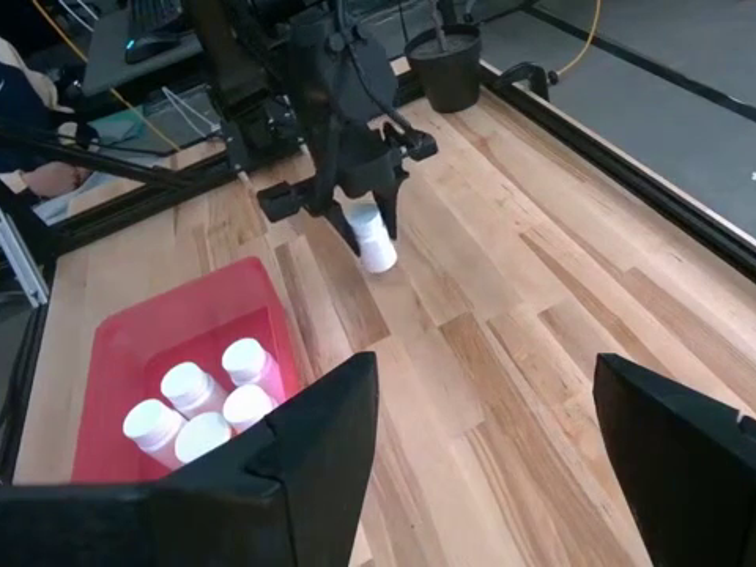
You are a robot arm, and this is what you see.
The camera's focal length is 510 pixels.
To line up with the white pill bottle at (375, 243), the gripper must shift left.
Only counting the approach direction, the white pill bottle at (375, 243) is forward of the fingertip plane by 0.423 m.
